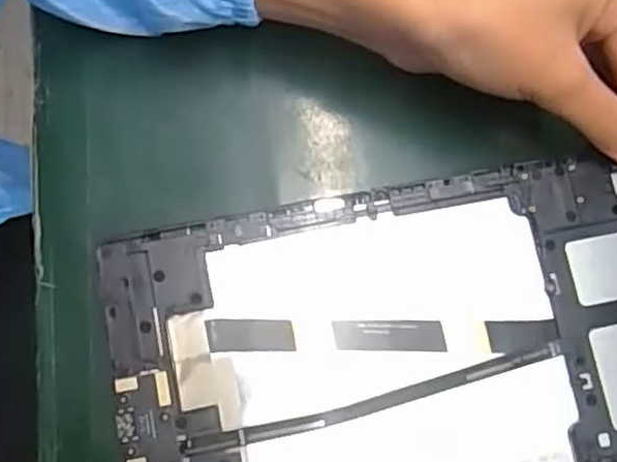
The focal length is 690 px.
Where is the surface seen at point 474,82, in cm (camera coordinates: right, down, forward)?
(6.7, -6.0, 28.0)

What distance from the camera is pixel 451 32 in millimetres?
262

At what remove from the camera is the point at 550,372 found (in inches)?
11.01

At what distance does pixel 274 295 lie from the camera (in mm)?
283

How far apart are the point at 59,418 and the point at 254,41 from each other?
0.19m

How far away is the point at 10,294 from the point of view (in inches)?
15.44

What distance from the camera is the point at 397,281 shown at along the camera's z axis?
28.7 centimetres

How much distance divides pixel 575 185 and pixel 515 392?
92 mm

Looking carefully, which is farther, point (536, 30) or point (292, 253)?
point (292, 253)

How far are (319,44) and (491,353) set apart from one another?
15.8 cm

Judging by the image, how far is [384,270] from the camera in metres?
0.29

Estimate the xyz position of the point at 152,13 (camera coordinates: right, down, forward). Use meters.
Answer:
(-0.066, -0.092, 0.294)

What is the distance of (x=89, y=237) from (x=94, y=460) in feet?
0.32

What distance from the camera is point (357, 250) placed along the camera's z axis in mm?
289

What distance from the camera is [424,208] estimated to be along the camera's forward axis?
29.4cm

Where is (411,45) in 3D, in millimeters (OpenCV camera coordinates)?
(42, -74, 279)

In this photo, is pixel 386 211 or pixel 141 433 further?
pixel 386 211

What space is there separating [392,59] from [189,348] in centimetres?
14.9

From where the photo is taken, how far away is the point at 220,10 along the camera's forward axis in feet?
0.97

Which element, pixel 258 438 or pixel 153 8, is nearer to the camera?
pixel 258 438

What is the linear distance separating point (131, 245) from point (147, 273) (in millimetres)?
13
